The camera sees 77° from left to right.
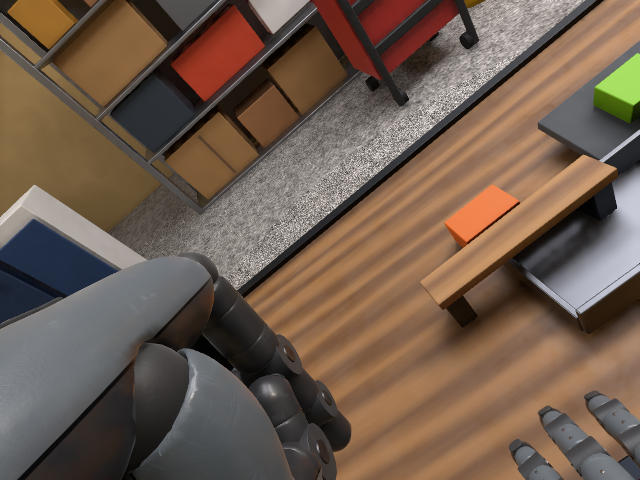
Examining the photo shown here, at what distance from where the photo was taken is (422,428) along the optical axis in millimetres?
458

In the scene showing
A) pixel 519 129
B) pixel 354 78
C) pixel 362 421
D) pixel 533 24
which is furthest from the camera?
pixel 354 78

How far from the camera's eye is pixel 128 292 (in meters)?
0.091

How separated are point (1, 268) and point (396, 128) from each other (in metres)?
2.757

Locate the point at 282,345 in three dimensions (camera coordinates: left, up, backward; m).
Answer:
(0.014, -0.040, -0.150)

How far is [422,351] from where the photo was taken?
51.6cm

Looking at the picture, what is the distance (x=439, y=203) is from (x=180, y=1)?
284.4cm

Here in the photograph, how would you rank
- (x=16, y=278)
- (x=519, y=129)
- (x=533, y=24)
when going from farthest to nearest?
1. (x=16, y=278)
2. (x=533, y=24)
3. (x=519, y=129)

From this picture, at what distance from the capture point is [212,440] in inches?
3.08

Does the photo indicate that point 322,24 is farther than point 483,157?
Yes

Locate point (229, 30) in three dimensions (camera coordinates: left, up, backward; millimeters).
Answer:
(659, 1525, -2907)

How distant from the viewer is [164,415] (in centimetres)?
7.6

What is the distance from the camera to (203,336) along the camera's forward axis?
151 millimetres

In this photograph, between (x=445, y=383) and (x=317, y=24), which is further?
(x=317, y=24)

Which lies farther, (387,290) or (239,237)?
(239,237)

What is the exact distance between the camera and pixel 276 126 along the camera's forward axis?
11.074 ft

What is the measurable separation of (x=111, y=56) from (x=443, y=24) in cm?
221.8

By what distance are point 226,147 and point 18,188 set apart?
269.4 centimetres

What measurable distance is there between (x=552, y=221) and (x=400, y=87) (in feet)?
8.381

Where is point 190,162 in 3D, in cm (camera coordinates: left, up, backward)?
(106.5, 63.7, -328.5)

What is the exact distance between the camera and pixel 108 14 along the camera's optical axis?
264.1 cm

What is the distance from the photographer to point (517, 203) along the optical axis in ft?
1.683

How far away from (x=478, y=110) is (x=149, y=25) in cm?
283.2
